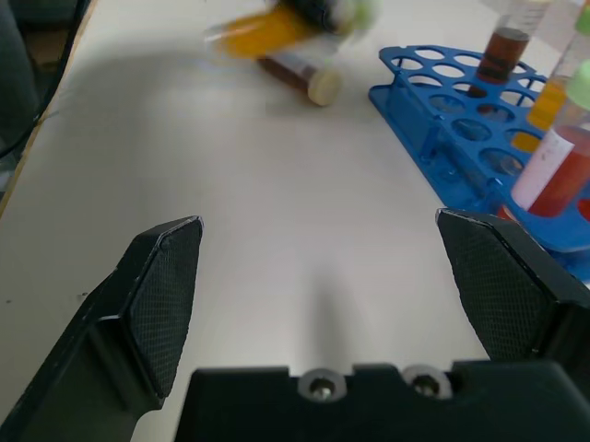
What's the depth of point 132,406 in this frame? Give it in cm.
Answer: 6.8 cm
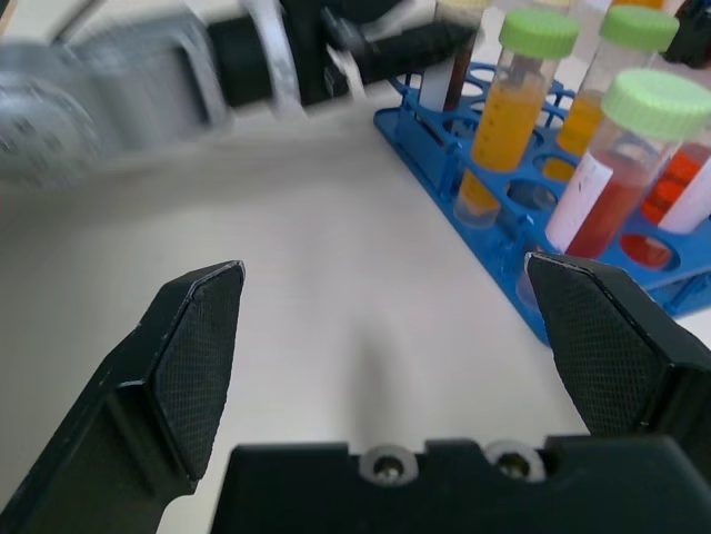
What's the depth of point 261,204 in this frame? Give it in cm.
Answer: 26.8 cm
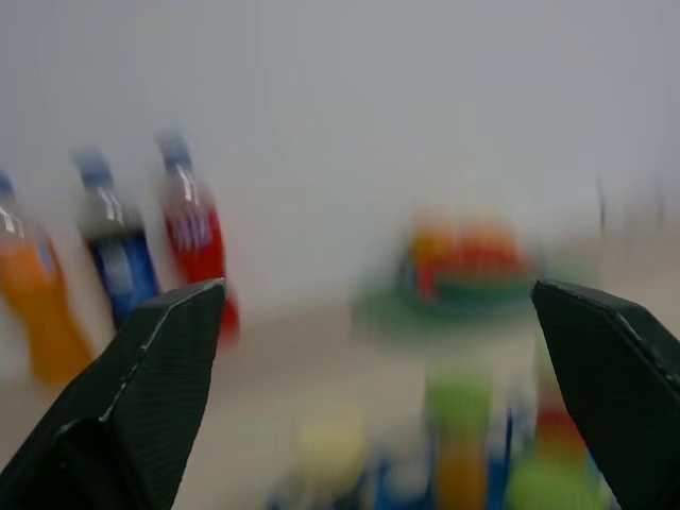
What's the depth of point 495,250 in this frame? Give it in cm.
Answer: 58.2 cm
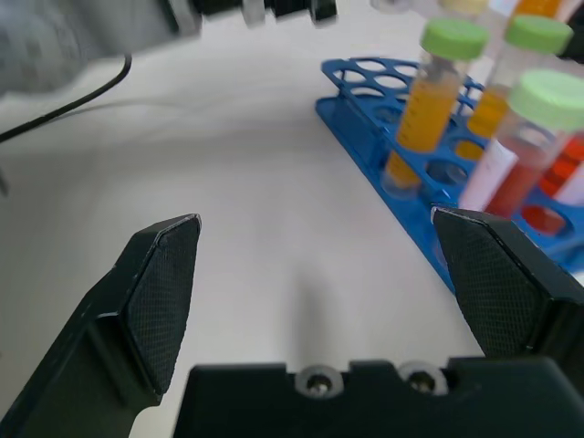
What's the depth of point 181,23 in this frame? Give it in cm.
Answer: 19.9 cm
